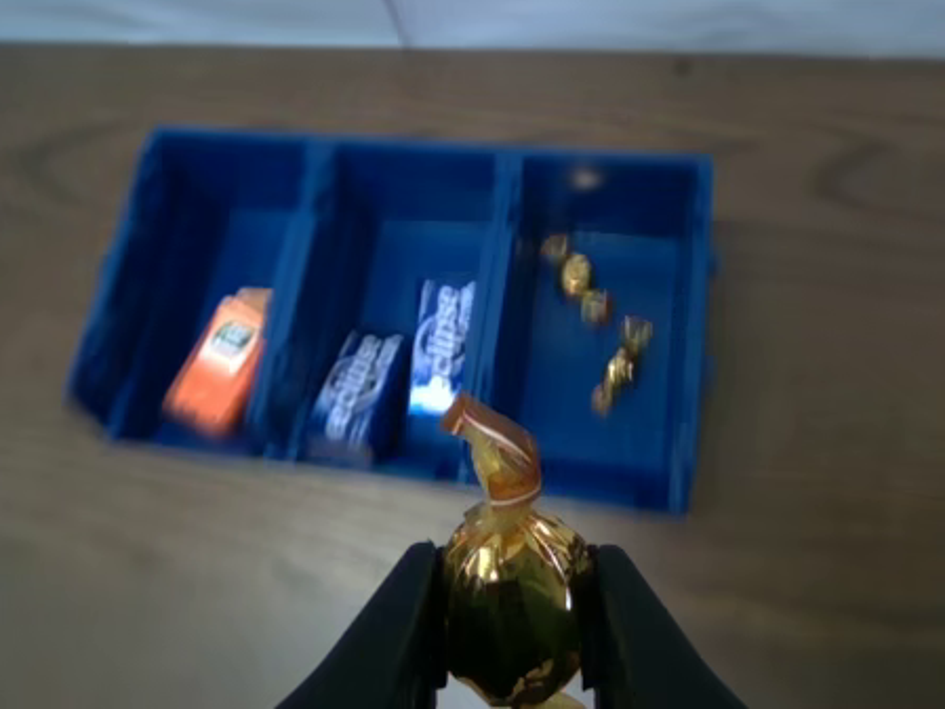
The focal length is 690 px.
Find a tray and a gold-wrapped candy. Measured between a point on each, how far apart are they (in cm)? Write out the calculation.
Tray: pixel (333, 217), depth ≈ 35.8 cm
Gold-wrapped candy: pixel (516, 558), depth ≈ 8.3 cm
Gap across the image ≈ 13.4 cm
Depth gap = 35.8 − 8.3 = 27.5 cm
Distance = √(gap across the image² + depth gap²) = √(13.4² + 27.5²) = 30.6 cm
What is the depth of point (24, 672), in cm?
36.7
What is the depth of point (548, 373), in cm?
38.8
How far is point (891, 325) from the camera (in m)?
0.382
